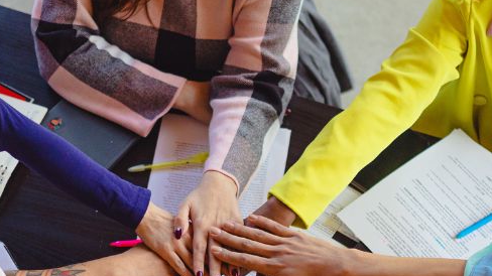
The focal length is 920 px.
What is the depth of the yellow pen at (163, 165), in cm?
170.9
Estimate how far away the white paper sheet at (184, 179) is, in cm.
170.6
